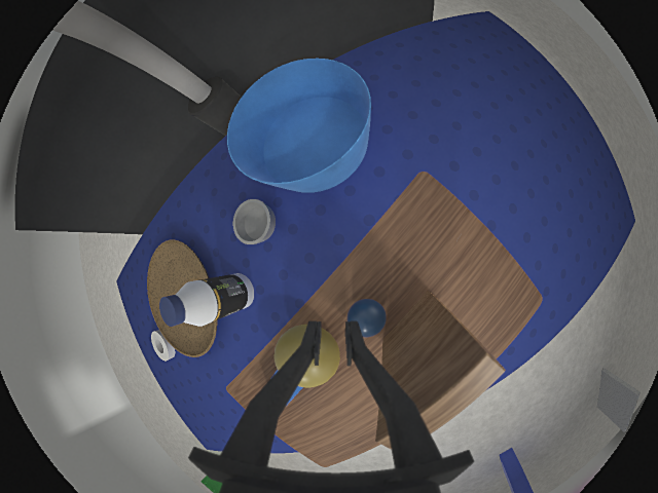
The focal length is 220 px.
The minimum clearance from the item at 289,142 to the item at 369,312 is 127 millimetres.
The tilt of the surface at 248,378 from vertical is 90 deg.
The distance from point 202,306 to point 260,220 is 132 millimetres.
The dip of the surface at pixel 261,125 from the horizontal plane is 83 deg.
